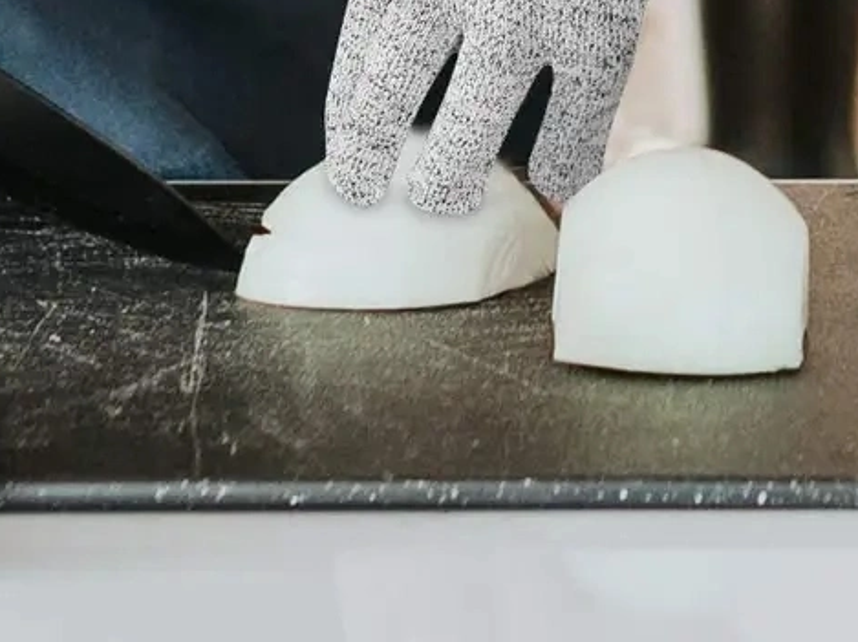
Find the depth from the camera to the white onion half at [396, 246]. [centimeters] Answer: Roughly 116.0 cm.
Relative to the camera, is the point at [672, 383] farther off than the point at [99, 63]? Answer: No.
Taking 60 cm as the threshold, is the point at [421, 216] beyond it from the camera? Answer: Yes.
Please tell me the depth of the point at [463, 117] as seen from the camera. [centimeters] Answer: Roughly 118.0 cm.
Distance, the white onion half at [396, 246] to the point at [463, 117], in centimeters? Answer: Roughly 4.6 cm.
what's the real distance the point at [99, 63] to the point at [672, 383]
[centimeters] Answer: Roughly 28.1 cm.
